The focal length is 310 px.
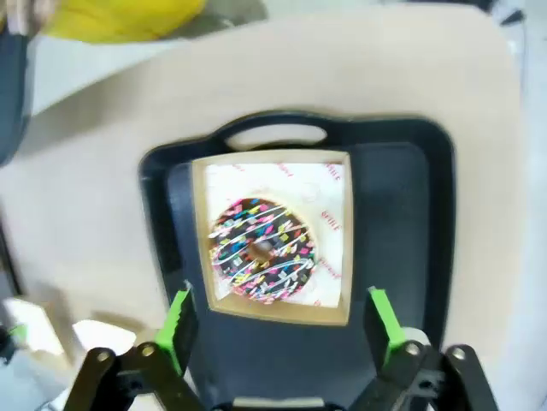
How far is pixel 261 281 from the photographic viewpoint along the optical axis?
0.26 m

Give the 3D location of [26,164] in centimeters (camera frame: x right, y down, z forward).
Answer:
(-41.6, -7.9, 39.7)

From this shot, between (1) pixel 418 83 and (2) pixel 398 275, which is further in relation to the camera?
(2) pixel 398 275

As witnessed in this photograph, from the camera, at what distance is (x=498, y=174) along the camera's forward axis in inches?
8.66

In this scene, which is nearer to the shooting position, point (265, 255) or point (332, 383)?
point (265, 255)

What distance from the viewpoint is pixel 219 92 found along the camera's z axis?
0.904 ft

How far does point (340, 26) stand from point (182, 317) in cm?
25.0

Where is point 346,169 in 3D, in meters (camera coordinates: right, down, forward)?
(0.058, -0.033, 0.242)

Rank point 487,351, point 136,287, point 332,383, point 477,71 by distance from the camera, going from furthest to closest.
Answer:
point 136,287
point 332,383
point 487,351
point 477,71

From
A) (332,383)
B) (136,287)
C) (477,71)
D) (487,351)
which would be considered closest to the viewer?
(477,71)

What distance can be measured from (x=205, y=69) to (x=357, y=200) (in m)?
0.19

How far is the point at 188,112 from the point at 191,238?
0.426ft

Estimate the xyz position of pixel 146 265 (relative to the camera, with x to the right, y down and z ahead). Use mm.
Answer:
(-158, 67, 358)

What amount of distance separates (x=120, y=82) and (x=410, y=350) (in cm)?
36.6

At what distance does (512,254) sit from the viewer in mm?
229

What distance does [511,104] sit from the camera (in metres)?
0.20

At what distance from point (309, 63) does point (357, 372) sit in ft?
1.03

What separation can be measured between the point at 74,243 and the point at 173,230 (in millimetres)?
208

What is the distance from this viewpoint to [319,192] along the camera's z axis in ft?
0.83

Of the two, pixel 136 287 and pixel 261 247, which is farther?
pixel 136 287

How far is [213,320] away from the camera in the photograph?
0.34 metres

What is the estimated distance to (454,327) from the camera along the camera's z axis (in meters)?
0.26

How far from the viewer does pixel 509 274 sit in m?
0.23
